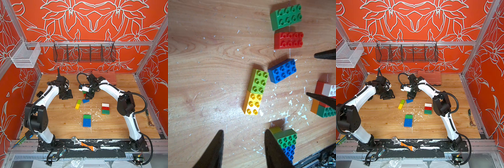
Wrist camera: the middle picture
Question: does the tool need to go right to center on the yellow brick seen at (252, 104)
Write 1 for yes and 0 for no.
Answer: 1

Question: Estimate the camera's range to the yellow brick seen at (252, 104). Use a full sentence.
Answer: From the look of it, the yellow brick seen at (252, 104) is 206 mm from the camera.

